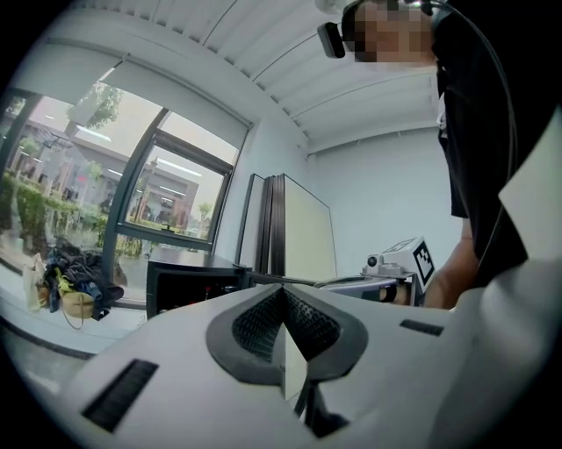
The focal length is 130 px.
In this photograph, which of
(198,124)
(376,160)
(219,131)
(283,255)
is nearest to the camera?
(283,255)

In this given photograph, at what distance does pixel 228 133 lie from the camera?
123.6 cm

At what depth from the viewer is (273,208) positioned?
103.4 cm

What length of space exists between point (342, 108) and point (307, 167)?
0.98m

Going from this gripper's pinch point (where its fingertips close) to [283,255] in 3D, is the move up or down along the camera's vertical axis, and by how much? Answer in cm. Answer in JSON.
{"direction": "down", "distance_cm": 16.9}

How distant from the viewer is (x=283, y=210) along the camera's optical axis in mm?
953

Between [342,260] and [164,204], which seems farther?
[342,260]

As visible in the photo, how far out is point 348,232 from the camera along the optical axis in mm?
1408

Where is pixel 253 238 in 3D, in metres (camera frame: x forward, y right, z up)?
(1.084, -0.233, -0.146)

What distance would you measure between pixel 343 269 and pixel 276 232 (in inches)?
37.06

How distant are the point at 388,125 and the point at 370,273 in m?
2.05

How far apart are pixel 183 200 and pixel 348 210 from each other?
5.714ft

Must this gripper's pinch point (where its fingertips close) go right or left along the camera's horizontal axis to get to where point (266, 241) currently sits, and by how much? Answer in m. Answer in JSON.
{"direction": "left", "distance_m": 0.120}

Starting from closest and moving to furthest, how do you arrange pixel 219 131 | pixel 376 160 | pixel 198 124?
pixel 198 124 → pixel 219 131 → pixel 376 160

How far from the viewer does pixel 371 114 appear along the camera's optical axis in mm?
1189

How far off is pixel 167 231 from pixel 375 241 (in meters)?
1.98

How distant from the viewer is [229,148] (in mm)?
1331

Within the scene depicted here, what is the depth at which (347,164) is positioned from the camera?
1.59 meters

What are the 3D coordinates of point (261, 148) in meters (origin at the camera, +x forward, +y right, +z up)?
(1.306, -0.214, 0.786)

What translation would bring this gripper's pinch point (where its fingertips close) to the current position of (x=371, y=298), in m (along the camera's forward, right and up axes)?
(0.027, 0.109, -0.047)

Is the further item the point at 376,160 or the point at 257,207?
the point at 376,160

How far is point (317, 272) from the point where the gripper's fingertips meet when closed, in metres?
1.09

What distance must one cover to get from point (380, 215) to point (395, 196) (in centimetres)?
26.6

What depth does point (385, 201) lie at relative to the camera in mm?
1205

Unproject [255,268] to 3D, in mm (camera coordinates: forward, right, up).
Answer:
(1003, -207, -376)

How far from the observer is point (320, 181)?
1811 millimetres

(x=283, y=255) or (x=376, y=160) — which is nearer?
(x=283, y=255)
